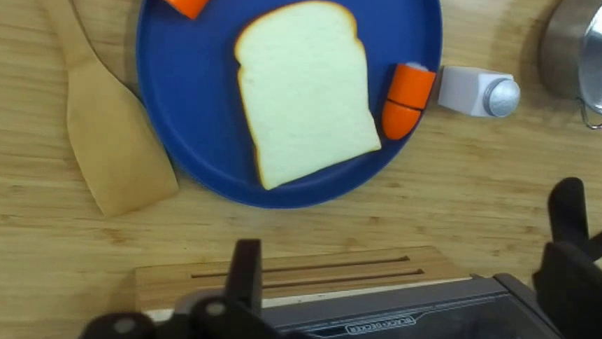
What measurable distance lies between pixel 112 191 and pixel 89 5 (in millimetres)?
133

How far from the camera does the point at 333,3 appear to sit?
38.2 centimetres

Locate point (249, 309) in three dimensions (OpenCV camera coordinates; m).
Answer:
(-0.012, 0.034, 0.123)

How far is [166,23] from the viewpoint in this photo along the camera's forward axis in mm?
371

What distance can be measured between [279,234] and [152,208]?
0.380 feet

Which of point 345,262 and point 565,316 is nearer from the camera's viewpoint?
point 565,316

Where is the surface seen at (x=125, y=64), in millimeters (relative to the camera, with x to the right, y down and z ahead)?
(-125, -75, 373)

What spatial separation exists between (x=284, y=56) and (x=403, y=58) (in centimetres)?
11.5

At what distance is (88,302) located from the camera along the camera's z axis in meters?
0.429

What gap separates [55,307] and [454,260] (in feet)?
1.291

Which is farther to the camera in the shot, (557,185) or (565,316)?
(557,185)

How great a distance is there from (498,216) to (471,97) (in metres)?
0.183

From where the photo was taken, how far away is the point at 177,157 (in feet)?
1.282

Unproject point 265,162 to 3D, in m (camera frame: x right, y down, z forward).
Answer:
(-0.029, -0.005, 0.414)

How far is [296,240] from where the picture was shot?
18.82 inches

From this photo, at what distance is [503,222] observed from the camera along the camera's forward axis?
21.99 inches

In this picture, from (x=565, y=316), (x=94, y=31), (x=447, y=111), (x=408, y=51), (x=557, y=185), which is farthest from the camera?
(x=557, y=185)

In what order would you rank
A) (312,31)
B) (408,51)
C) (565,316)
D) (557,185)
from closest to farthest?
(565,316), (312,31), (408,51), (557,185)

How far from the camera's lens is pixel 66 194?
0.392m

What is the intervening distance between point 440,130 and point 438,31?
3.93 inches

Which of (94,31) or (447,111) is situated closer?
(94,31)

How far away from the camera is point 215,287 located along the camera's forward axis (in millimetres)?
416

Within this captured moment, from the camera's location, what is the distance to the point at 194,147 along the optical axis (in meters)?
0.410
